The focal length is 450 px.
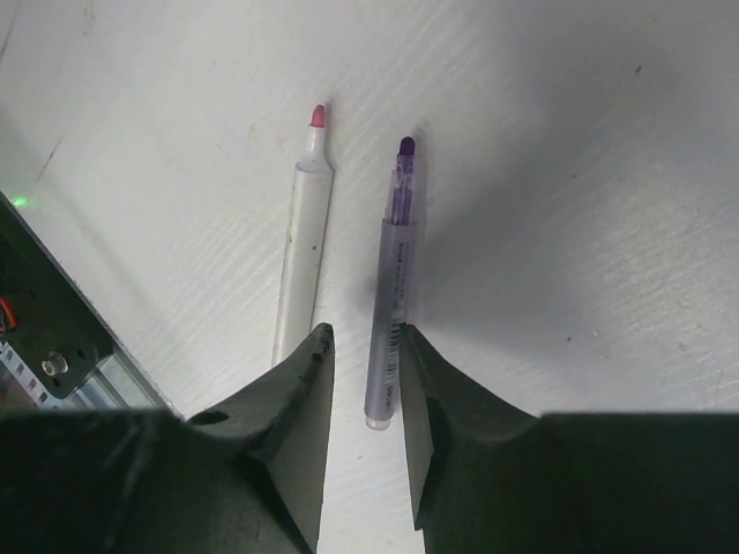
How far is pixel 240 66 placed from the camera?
148 millimetres

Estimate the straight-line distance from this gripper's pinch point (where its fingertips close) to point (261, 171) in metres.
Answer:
0.07

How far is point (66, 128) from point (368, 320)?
153mm

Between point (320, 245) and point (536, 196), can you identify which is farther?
point (320, 245)

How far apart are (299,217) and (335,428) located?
3.65 inches

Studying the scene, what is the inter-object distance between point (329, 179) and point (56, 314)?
17.9 cm

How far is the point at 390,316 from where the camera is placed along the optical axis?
14.9cm

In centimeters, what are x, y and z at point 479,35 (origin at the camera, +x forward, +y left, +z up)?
(11.8, -2.9, 6.5)

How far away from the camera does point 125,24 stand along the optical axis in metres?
0.16

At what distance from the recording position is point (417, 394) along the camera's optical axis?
0.316ft

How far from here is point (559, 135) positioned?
0.12 meters

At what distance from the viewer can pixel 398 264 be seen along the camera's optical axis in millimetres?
142

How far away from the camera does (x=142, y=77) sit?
0.540 ft

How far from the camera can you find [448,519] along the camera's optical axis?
7.0 cm

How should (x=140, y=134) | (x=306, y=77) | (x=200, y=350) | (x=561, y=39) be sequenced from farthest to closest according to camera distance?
(x=200, y=350), (x=140, y=134), (x=306, y=77), (x=561, y=39)

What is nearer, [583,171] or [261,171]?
[583,171]

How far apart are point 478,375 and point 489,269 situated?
3.9 cm

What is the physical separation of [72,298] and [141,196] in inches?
3.33

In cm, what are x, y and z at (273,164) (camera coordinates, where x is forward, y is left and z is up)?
(15.6, 3.4, 4.0)

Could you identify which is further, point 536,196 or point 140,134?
point 140,134

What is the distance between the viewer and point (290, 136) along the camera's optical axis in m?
0.15

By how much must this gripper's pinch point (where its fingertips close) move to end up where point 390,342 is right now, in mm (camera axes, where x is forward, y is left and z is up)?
(4, -8, -3)

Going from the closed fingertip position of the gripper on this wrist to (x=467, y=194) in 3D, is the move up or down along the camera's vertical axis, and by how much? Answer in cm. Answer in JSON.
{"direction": "up", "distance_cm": 4.3}

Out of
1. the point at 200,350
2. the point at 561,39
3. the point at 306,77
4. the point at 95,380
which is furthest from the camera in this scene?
the point at 95,380

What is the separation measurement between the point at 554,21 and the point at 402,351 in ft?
0.31

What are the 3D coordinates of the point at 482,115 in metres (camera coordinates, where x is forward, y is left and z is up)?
(0.125, -0.031, 0.046)

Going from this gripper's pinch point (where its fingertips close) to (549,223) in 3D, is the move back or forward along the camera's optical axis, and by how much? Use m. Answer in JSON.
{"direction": "back", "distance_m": 0.021}
